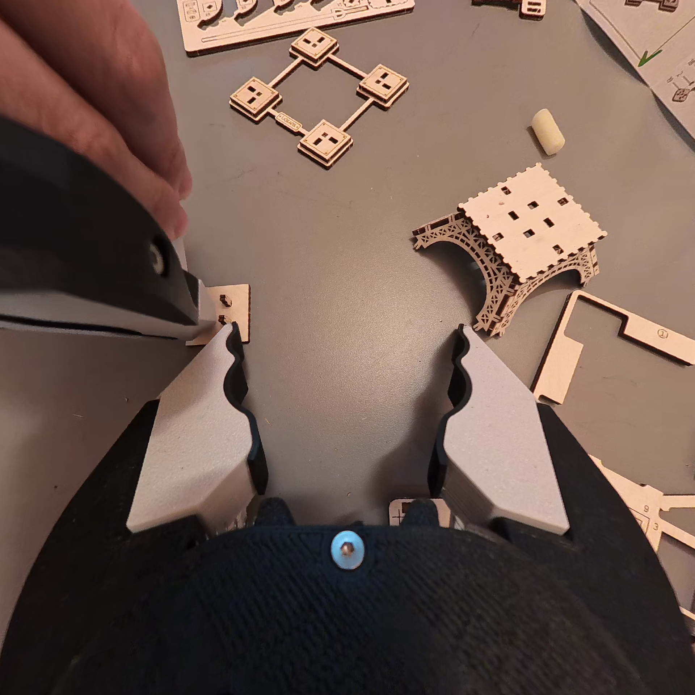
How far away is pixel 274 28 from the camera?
0.669 ft

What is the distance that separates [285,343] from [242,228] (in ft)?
0.244

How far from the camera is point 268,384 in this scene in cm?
14.5

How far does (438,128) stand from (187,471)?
22.3 centimetres

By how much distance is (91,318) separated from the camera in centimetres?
6.8

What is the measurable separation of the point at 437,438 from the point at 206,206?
0.588 feet

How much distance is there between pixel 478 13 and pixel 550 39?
0.054 m

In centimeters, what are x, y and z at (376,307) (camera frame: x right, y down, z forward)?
(1.5, -2.1, 15.5)

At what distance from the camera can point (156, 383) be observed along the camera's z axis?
146 mm

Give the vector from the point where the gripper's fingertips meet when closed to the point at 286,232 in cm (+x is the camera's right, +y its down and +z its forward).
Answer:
(-3.5, -5.1, 1.4)

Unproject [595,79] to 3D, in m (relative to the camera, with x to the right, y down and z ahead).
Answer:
(0.162, -0.176, 0.191)

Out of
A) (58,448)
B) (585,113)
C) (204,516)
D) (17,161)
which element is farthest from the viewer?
(585,113)

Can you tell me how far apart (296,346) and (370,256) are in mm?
65

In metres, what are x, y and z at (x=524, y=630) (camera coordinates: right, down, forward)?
(0.025, 0.040, 0.041)

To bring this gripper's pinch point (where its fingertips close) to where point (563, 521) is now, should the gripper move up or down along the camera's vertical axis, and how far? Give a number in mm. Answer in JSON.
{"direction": "down", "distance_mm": 49}

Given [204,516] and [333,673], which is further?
[204,516]

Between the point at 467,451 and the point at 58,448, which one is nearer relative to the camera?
the point at 467,451

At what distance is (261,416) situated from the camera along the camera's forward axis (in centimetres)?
14.1

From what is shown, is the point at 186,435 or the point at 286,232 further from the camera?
the point at 286,232

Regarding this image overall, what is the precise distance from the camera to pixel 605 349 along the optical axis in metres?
0.146

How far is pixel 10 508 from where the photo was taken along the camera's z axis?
0.132m

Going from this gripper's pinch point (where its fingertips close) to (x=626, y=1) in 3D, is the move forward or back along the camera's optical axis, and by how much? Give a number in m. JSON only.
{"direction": "forward", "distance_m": 0.033}

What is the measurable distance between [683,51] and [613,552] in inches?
11.30

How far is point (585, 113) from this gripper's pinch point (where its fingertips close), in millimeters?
203

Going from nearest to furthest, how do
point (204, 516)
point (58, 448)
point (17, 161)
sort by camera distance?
point (17, 161), point (204, 516), point (58, 448)

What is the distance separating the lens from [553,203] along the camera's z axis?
0.133 m

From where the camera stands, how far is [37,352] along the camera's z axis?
0.496 feet
